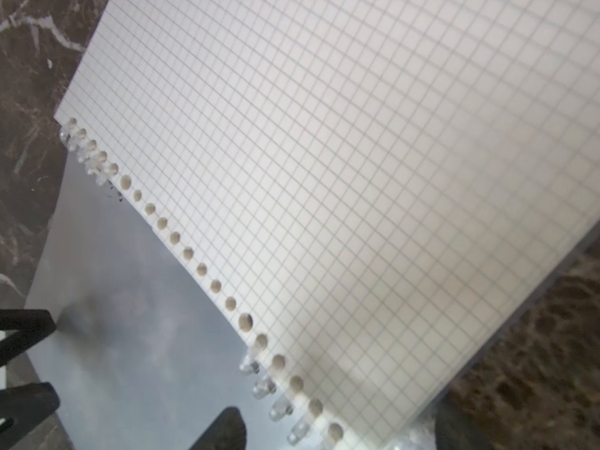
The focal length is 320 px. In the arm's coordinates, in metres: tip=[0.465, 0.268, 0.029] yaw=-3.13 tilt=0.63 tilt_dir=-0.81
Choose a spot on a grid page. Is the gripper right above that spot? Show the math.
Grid page: pixel (377, 184)
Spot straight below the gripper: (357, 405)
Error right in the image ≈ 0.008 m
Error up in the image ≈ 0.069 m
Image right, in the arm's axes = (cos(yaw), sin(yaw)) = (cos(-3.13), sin(-3.13)) = (-1.000, -0.012)
Image up, in the arm's axes = (-sin(yaw), cos(yaw)) = (0.012, -1.000)
Move = error right * image right + error up * image up = 0.008 * (-1.000, -0.012) + 0.069 * (0.012, -1.000) = (-0.007, -0.069) m
New position = tip + move = (0.465, 0.268) + (-0.007, -0.069) = (0.458, 0.199) m
Distance to move = sqrt((-0.007)^2 + (-0.069)^2) = 0.069 m
Lined up (within 0.02 m)? 0.069 >= 0.02, so no
